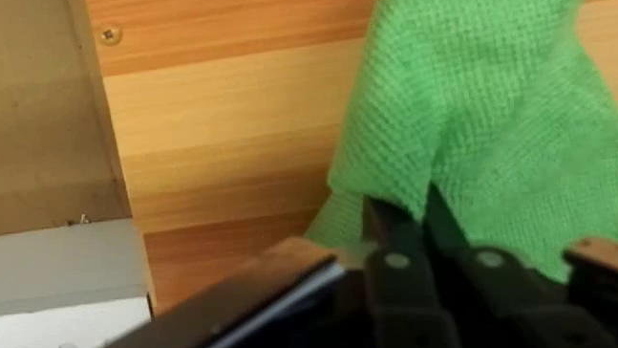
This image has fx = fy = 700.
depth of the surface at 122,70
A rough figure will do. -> 245 mm from the camera.
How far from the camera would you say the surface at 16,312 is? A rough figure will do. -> Maybe 274 mm.
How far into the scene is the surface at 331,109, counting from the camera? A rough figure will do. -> That's 251 mm.
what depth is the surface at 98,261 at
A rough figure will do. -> It's 314 mm away.
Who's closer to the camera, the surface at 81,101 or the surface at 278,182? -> The surface at 278,182 is closer to the camera.
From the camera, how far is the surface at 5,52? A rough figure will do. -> 331 mm from the camera.
